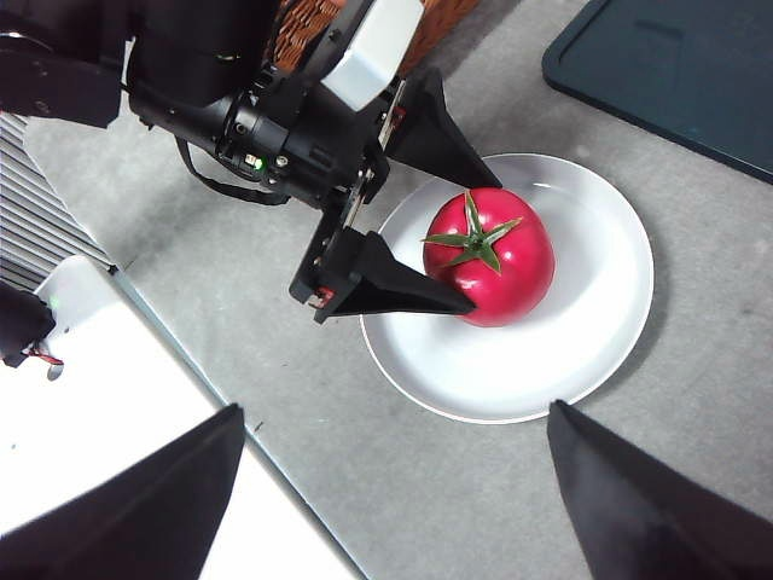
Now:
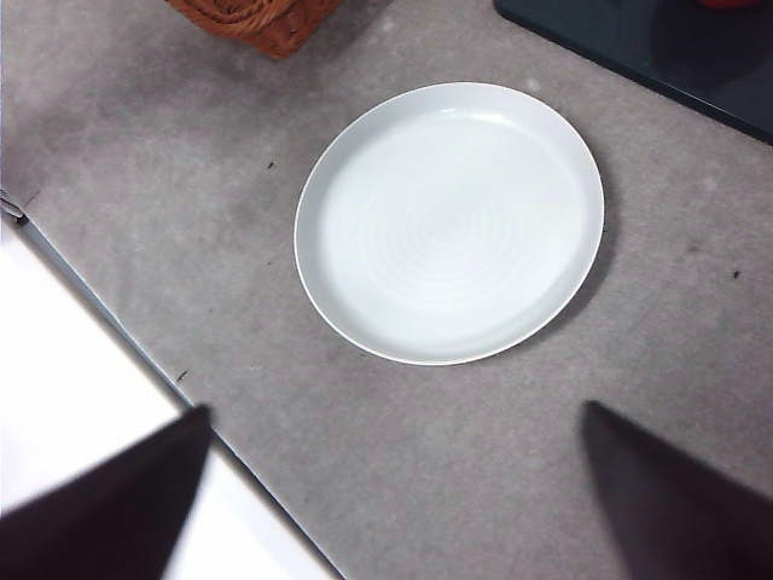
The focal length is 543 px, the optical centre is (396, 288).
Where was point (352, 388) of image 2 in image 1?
[412, 442]
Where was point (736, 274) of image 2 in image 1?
out of view
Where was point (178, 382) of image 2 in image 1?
[256, 432]
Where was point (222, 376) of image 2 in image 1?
[295, 427]
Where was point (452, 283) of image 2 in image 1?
[506, 342]
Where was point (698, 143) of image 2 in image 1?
[749, 205]
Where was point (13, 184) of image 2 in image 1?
[116, 249]
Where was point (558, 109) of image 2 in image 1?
[606, 175]
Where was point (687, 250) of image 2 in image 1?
[740, 312]
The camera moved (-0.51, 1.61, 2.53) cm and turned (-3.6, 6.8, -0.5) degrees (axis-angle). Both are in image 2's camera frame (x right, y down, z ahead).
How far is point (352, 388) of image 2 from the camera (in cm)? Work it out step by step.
Same point in image 1: (412, 442)
Lens distortion: small
With the camera's turn undone = (412, 442) rotated by (3.6, -6.8, 0.5) degrees = (346, 406)
Parallax in y = 406 - 388 = 18 px
Pixels from centre = 406 - 288 = 118 px
Depth = (focal length · move down - pixels from centre · move ahead) / parallax = (543 · 1.61 - 118 · 2.53) / 18 = (874.23 - 298.54) / 18 = 575.69 / 18 = 32.0 cm
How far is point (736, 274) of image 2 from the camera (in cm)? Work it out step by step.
Same point in image 1: out of view, so can't triangulate
Depth ≈ 28.7 cm
